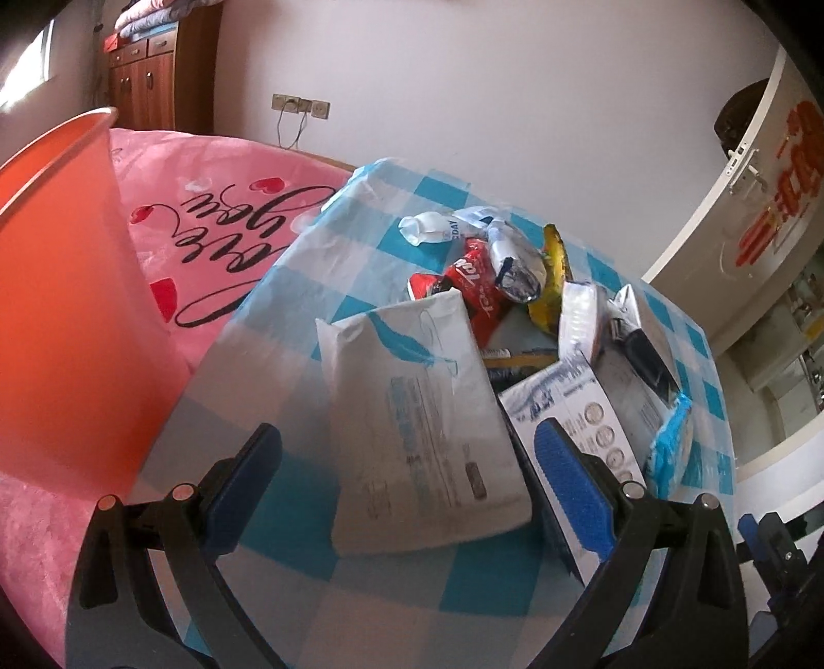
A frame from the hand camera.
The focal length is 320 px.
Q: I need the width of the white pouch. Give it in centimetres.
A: 9 cm.
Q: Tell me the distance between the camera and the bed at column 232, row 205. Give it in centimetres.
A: 38 cm.
